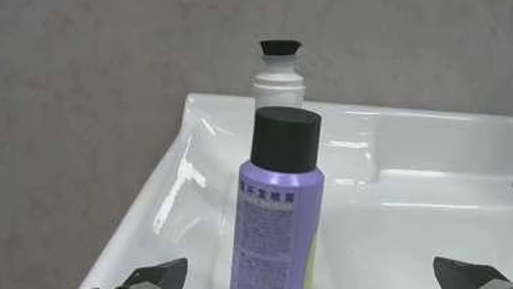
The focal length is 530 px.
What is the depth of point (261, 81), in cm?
39.2
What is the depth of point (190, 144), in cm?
52.4
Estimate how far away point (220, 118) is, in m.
0.566
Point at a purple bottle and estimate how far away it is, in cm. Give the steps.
Pixel: (280, 183)
Endpoints: (236, 208), (319, 214)
Size in pixels = √((319 - 236)² + (214 - 208)²) = 83 px
Actual size ≈ 4.2 cm
Depth = focal length × actual size / size in pixels = 530 × 4.2 / 83 = 26.8 cm
